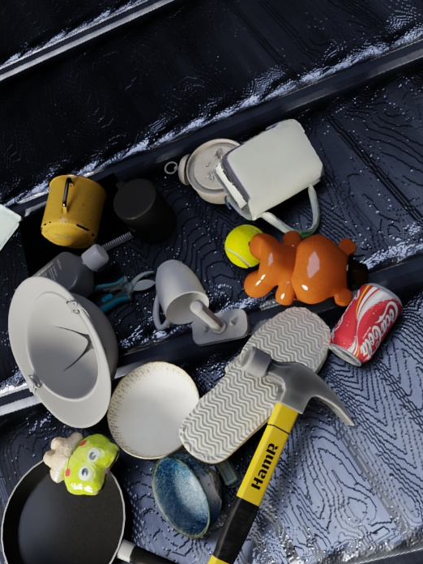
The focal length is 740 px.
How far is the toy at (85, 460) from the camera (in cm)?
107.8
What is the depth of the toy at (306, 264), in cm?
107.8
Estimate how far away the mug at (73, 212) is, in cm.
126.6
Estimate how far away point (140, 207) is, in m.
1.22
